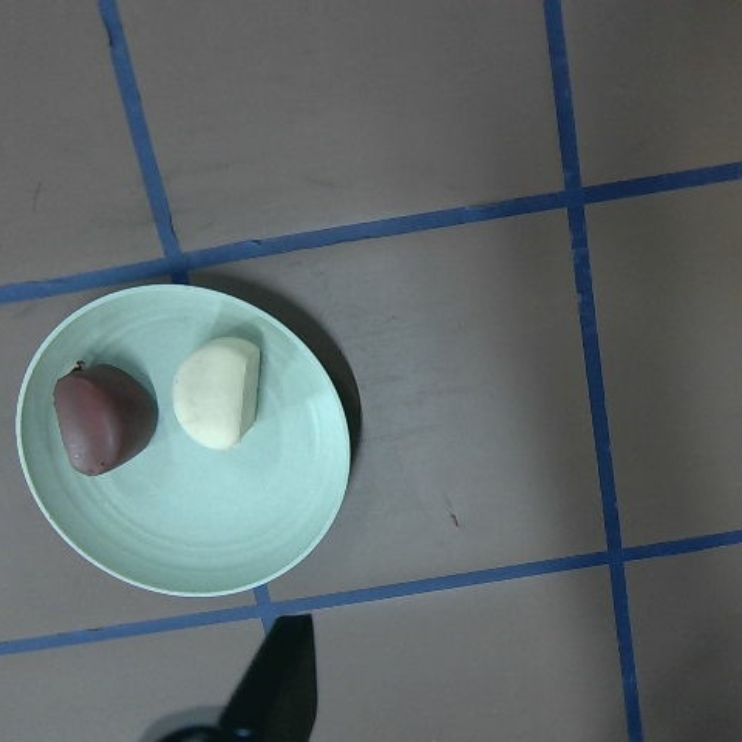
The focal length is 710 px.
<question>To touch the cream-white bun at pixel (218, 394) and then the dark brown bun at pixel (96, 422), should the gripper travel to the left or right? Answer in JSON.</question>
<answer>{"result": "left"}</answer>
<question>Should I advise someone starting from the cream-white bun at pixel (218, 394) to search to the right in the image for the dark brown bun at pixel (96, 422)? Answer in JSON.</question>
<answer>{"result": "no"}</answer>
